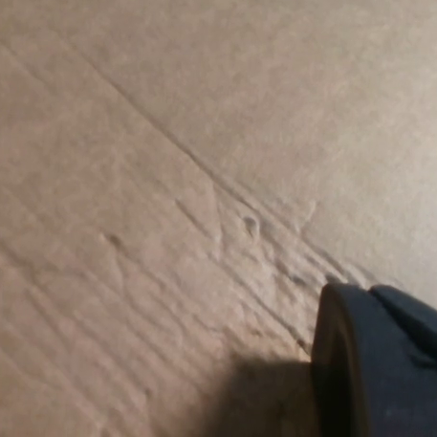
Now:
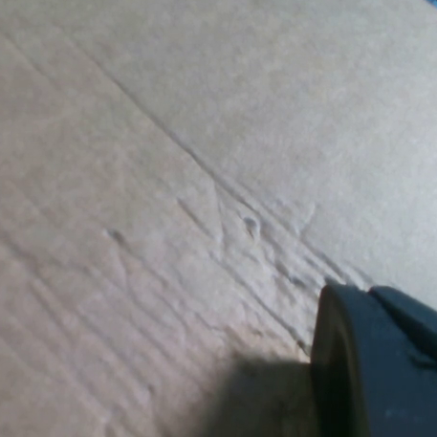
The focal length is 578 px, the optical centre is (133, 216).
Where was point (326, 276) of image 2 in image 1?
[327, 274]
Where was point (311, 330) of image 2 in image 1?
[311, 329]
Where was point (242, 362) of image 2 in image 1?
[240, 363]
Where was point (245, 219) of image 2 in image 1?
[244, 218]
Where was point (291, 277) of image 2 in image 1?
[291, 276]
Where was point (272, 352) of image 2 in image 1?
[271, 352]
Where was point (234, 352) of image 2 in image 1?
[233, 353]
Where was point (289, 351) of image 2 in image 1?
[289, 350]
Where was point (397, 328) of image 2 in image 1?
on the gripper
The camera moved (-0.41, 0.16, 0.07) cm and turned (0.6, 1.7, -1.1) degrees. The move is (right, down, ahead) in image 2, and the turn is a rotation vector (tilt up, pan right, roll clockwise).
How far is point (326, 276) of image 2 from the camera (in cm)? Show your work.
Match in image 1: (327, 274)
Lens distortion: small
Corrected for the turn = (327, 274) rotated by (-0.6, -1.7, 1.1) degrees = (307, 283)
Disparity in x = 307 - 326 = -19 px
Pixels from centre = 307 - 133 = 174 px
Depth = (focal length * move right - pixels from centre * move ahead) / disparity = (578 * (-0.41) - 174 * 0.07) / (-19) = (-236.98 - 12.18) / (-19) = -249.16 / (-19) = 13.1 cm
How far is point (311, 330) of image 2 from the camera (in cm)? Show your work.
Match in image 1: (311, 329)
Lens distortion: small
Corrected for the turn = (311, 329) rotated by (-0.6, -1.7, 1.1) degrees = (291, 338)
Disparity in x = 291 - 311 = -20 px
Pixels from centre = 291 - 133 = 158 px
Depth = (focal length * move right - pixels from centre * move ahead) / disparity = (578 * (-0.41) - 158 * 0.07) / (-20) = (-236.98 - 11.06) / (-20) = -248.04 / (-20) = 12.4 cm
